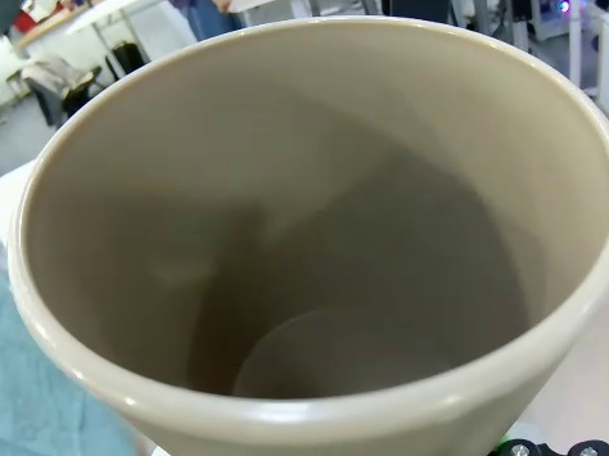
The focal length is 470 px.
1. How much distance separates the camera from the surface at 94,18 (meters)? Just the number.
2.701
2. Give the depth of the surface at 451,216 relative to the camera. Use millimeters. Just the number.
124
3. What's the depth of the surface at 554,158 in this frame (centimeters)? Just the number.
8.6
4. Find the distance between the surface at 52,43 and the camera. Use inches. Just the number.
132.3
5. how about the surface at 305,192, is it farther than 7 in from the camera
No
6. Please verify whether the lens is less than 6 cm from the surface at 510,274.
No
